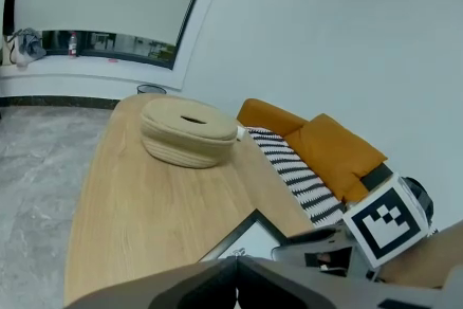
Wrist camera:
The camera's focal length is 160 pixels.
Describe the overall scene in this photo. A light wooden table with rounded edges stands in a room with pale walls and a grey floor, with a round woven basket and a dark-framed item on it. To the right are an orange-brown couch or chair with a cushion and a striped black-and-white textile, along with a device bearing a black-and-white square marker. A window with a sill holding a few small items is at the upper left, and dark gripper parts show at the bottom edge.
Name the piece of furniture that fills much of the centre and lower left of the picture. A wooden table
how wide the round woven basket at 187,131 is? Just about 19.9 centimeters.
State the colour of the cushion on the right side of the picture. The cushion is orange-brown.
